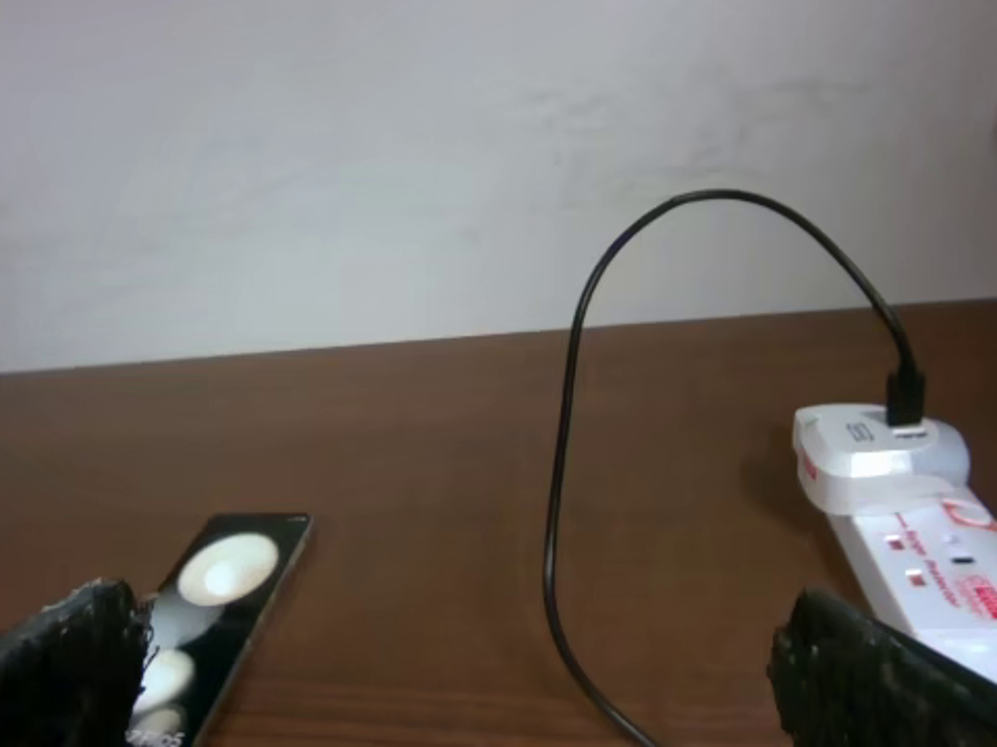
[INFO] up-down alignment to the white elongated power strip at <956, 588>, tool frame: down: 0.130 m
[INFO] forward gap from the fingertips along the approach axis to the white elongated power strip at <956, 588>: 0.150 m
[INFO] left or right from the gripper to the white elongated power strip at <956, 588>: right
